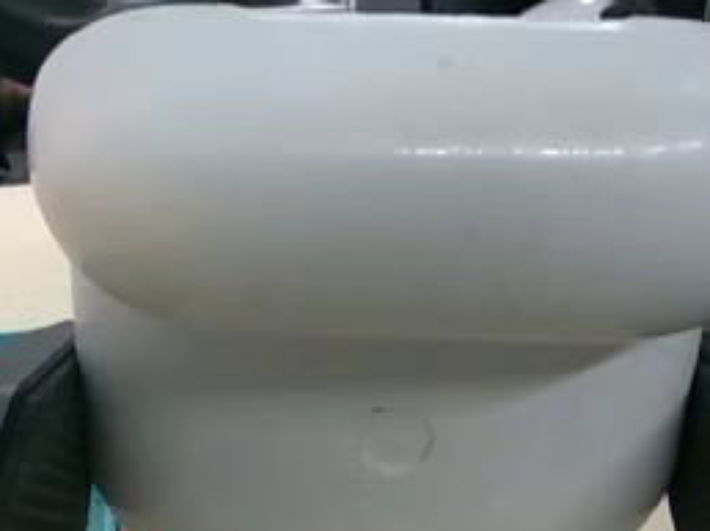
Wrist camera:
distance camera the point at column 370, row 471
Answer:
3.4in.
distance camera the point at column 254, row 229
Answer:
2.8in.
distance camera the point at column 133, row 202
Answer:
2.9in.
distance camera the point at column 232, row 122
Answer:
2.8in.
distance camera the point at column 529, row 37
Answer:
3.0in.
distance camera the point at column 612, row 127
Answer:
2.9in.
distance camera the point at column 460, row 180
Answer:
2.8in.
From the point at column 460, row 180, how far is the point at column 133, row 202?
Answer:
0.9in.
